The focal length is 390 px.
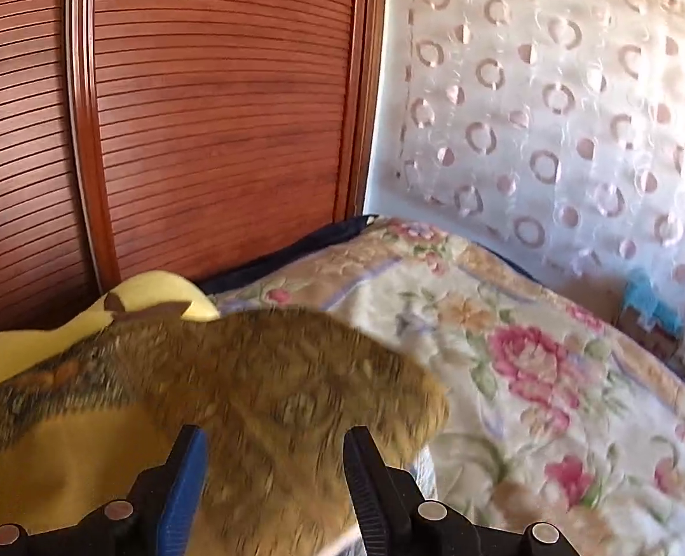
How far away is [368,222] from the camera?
1.165 meters

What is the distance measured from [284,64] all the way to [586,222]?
4.233ft

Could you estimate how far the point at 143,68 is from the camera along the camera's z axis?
1.698 feet

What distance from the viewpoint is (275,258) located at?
929 millimetres

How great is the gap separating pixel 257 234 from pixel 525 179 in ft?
3.871

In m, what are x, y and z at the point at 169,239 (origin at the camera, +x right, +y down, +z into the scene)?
(-0.328, -0.082, 0.703)

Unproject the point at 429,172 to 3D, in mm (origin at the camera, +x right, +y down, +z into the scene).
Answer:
(412, -492, 1751)

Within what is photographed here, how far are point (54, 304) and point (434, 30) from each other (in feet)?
5.694

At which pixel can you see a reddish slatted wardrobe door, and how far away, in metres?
(24, 159), 0.433 metres

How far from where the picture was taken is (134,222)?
0.625 metres

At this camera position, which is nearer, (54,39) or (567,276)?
(54,39)

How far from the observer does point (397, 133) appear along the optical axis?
1779mm

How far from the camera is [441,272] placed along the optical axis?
93.3 cm

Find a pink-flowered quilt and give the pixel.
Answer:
(532,381)

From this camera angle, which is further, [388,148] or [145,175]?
[388,148]

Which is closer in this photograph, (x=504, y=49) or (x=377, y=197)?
(x=504, y=49)

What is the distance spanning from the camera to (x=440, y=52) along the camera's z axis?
1491 millimetres

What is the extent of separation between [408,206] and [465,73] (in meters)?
0.709

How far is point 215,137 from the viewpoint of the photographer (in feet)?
2.291

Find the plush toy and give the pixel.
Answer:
[151, 298]
